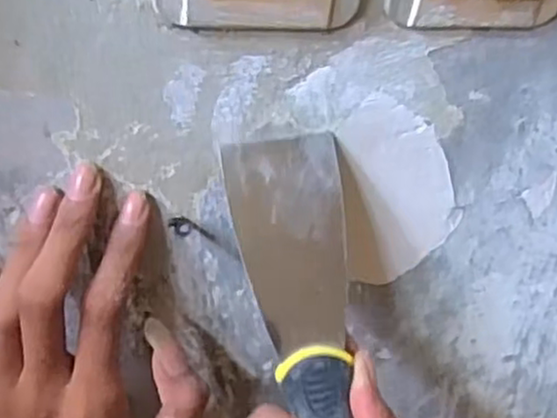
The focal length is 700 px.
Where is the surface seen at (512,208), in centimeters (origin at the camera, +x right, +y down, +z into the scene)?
(11.8, 0.0, 35.0)

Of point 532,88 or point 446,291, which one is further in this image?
point 446,291

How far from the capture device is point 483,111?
12.44 inches

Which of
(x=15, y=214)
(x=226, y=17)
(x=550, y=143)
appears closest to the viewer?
(x=226, y=17)

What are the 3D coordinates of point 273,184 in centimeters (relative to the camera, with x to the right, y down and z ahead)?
(-0.2, -1.0, 29.6)

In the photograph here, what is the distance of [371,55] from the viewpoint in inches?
11.44

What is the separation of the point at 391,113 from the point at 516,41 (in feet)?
0.204

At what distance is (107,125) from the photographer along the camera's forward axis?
0.285 meters

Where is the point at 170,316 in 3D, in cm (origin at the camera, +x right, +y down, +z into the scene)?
(-5.2, 5.2, 33.9)

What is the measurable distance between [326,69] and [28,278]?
0.147 meters

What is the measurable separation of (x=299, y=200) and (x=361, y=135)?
0.141ft

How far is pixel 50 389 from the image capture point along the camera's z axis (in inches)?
11.59

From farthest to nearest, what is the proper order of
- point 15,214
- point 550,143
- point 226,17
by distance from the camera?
point 550,143, point 15,214, point 226,17

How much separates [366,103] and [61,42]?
127 millimetres

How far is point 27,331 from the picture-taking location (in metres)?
0.282

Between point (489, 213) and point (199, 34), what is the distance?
6.74 inches

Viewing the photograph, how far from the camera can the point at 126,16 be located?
0.264 m

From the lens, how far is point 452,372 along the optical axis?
1.302 feet

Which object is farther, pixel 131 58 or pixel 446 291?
pixel 446 291

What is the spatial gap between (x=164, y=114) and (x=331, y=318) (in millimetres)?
108

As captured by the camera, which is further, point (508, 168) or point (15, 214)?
point (508, 168)

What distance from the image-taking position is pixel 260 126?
0.297 meters

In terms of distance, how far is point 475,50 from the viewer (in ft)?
0.982
